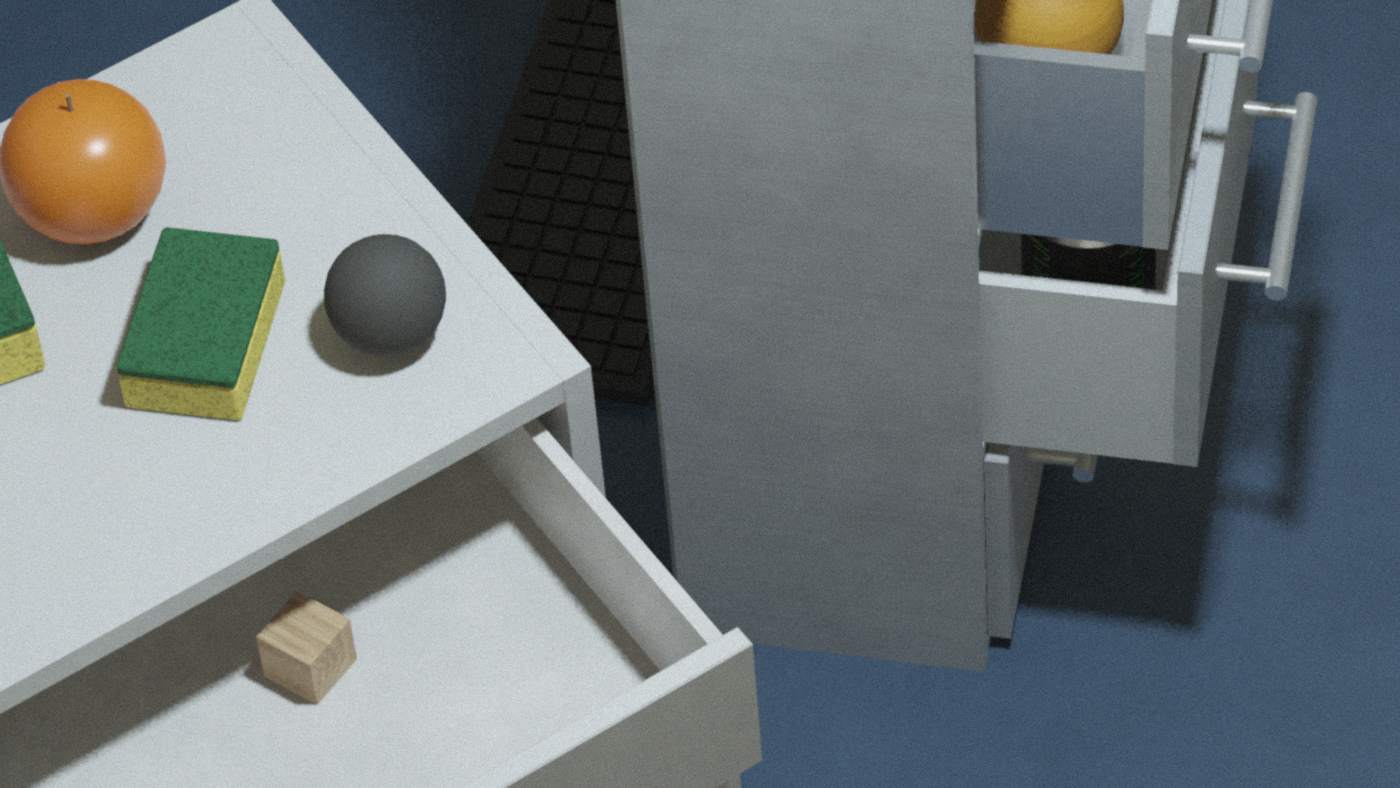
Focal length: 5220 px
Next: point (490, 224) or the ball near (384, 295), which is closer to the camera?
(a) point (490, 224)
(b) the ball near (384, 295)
b
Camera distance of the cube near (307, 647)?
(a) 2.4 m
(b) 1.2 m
a
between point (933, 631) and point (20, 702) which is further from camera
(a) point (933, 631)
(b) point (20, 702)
a
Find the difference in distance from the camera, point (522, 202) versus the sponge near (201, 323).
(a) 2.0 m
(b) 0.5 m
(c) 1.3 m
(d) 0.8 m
b
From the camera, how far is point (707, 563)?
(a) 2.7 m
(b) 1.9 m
a
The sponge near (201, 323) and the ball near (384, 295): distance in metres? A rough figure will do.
0.1 m
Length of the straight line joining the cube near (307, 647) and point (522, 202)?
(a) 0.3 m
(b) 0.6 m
b
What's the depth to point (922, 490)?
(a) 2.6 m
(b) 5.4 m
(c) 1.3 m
a
